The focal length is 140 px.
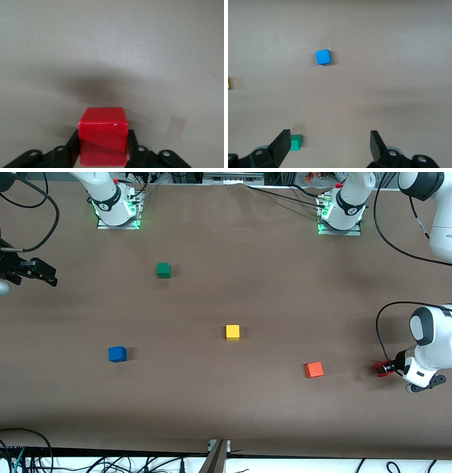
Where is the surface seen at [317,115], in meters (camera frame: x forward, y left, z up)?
(0.592, 0.104, -0.136)

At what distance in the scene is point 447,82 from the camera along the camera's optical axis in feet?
1.843

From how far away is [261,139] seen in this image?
2.014 ft

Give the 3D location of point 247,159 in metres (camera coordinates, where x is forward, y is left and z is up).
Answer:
(0.103, 0.072, -0.058)

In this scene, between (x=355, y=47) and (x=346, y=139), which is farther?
(x=346, y=139)

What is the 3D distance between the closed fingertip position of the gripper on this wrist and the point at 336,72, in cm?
41.0

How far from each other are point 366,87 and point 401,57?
18.7 centimetres

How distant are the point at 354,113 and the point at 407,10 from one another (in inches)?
18.30

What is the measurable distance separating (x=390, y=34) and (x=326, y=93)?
352mm

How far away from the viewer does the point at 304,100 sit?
0.582 m

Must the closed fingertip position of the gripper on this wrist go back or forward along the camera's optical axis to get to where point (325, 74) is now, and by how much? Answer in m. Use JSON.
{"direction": "forward", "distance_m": 0.397}

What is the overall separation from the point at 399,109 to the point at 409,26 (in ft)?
1.117

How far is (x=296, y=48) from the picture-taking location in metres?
0.544

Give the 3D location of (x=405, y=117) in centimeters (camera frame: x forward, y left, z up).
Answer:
(59.0, -28.2, -14.7)

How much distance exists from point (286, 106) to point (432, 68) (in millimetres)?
636

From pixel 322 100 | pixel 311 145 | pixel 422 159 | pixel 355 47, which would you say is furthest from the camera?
pixel 311 145

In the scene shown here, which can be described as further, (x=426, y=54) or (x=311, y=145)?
(x=311, y=145)

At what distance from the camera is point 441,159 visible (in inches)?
24.48

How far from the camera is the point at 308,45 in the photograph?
54.2 cm

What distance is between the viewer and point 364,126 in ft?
1.965

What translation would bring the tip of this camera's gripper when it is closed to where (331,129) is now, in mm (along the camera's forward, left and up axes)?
(439, 30, -140)

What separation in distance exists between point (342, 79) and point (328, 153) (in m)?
0.349

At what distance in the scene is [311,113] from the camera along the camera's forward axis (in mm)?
591

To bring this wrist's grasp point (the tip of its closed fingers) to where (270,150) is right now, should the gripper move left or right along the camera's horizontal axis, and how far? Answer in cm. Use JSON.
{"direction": "left", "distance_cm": 4.9}

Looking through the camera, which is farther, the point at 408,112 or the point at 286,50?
the point at 408,112

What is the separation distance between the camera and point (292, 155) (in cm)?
62.9

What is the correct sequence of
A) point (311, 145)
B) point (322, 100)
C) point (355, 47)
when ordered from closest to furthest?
point (355, 47), point (322, 100), point (311, 145)
